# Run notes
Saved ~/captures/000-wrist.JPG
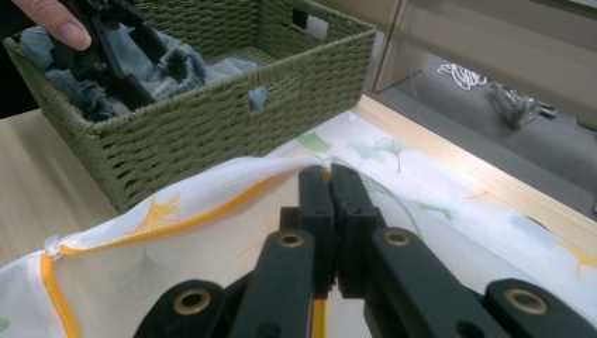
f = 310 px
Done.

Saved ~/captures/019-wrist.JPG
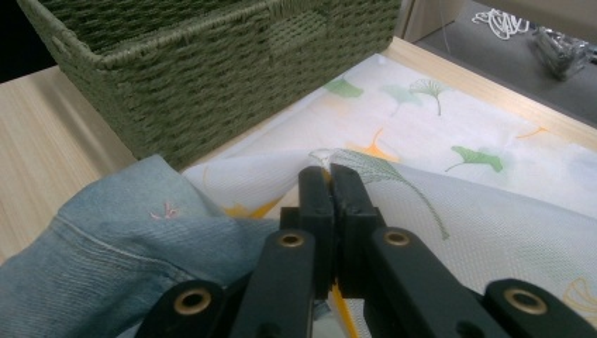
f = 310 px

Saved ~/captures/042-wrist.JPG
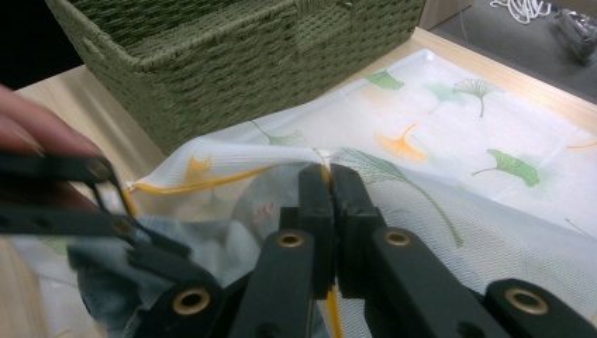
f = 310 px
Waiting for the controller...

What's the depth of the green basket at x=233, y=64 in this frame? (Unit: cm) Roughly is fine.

Roughly 25 centimetres.

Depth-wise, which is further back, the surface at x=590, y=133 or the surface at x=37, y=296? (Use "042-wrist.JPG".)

The surface at x=590, y=133.

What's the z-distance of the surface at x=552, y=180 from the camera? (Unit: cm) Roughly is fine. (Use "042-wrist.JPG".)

Roughly 29 centimetres.

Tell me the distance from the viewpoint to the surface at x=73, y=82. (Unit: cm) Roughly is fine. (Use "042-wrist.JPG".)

Roughly 38 centimetres.

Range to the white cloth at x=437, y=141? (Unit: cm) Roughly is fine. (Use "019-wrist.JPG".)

Roughly 33 centimetres.

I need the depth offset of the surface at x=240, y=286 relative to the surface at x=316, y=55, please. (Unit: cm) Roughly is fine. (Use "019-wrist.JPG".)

Roughly -28 centimetres.

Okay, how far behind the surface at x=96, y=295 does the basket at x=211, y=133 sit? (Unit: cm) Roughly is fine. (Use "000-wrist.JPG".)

Roughly 5 centimetres.

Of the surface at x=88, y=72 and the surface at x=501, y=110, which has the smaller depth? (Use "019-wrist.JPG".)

The surface at x=88, y=72.

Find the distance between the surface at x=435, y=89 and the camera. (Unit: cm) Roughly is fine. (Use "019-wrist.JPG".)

Roughly 39 centimetres.

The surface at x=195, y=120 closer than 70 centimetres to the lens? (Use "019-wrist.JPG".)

Yep.

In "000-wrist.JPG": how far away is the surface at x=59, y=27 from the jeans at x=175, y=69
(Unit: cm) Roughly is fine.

Roughly 13 centimetres.

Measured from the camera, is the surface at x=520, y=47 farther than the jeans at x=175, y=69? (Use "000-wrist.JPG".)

Yep.

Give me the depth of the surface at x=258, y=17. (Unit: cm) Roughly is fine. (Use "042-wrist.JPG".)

Roughly 24 centimetres.

